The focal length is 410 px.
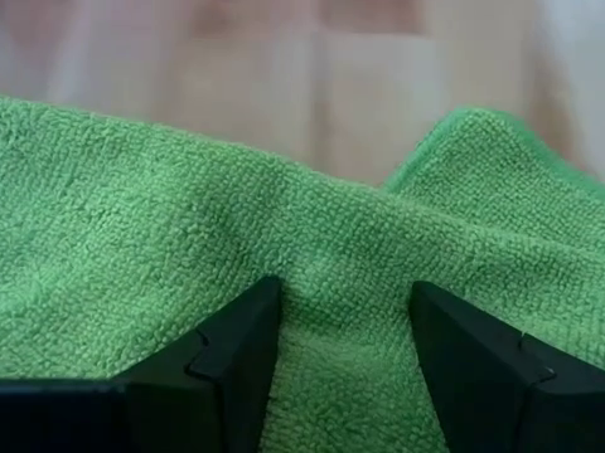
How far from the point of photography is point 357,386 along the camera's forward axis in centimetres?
9.2

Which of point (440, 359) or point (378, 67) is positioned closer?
point (440, 359)

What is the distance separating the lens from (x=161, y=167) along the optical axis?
10.5cm

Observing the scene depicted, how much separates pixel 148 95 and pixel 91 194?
0.036m

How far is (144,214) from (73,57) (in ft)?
0.199

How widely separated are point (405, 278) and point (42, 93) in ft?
0.375

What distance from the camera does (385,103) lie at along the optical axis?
123 millimetres

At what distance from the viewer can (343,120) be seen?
0.120 metres

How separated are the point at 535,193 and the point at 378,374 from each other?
6.5cm

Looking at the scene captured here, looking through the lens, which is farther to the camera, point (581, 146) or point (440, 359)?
point (581, 146)

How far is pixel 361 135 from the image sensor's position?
118mm

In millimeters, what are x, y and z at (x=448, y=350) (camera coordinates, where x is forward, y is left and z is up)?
(83, -30, -26)

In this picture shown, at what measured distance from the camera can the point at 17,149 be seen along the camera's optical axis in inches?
4.31

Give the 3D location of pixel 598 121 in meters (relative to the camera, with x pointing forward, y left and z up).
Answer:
(0.120, -0.090, 0.032)

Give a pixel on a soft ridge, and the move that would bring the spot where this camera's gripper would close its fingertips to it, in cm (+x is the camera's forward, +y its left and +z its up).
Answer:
[344, 320], offset (-1.1, 0.4, -0.3)

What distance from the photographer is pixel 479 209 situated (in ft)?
0.351

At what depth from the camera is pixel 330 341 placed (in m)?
0.097
